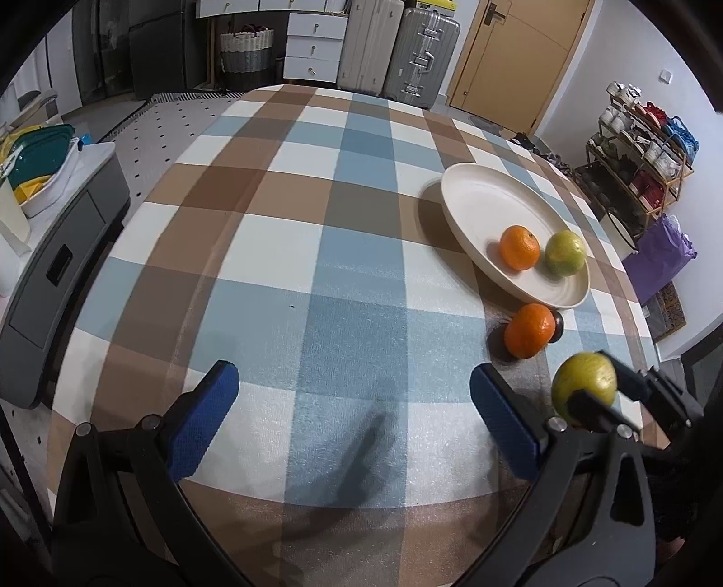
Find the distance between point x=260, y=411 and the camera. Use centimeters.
13.4

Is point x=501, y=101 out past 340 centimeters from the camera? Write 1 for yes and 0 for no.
0

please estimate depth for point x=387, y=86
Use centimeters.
142.2

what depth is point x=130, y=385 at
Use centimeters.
11.9

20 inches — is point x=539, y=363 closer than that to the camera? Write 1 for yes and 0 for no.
1

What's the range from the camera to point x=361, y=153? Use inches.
11.6

